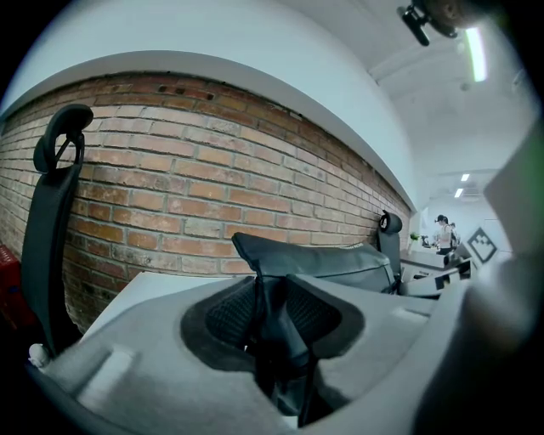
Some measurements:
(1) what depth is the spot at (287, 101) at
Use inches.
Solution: 15.7 in
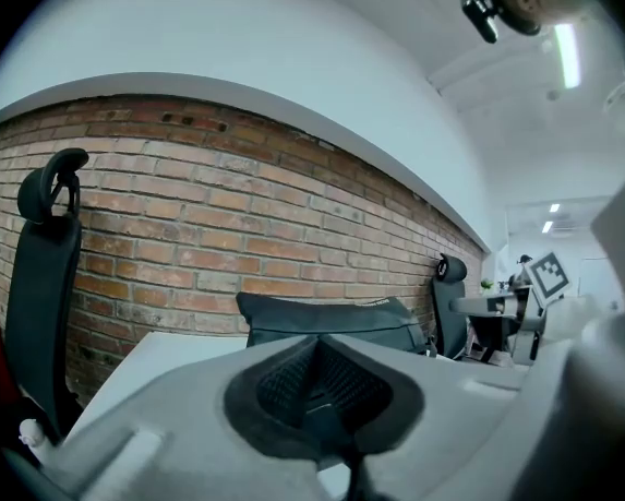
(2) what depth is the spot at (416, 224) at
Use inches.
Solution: 32.3 in
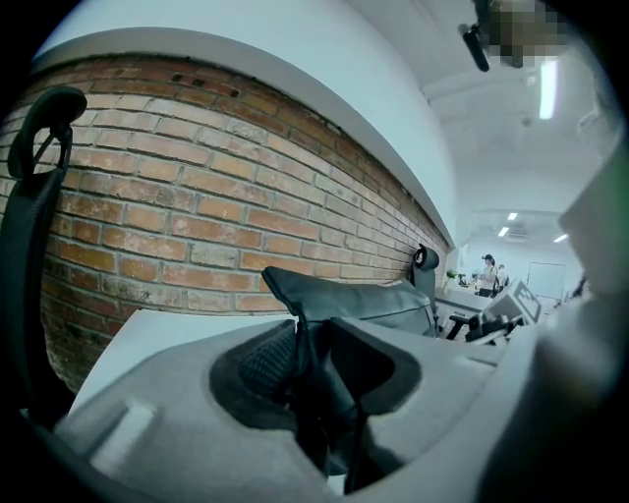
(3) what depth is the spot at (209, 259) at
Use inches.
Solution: 12.5 in
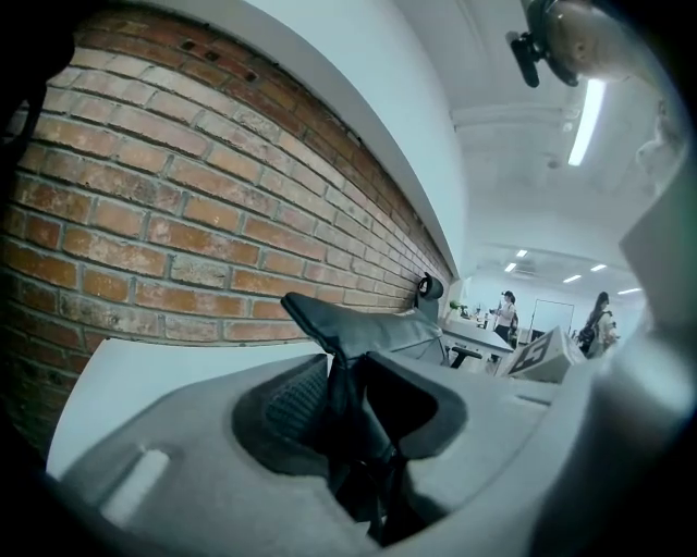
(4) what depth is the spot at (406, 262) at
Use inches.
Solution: 36.6 in
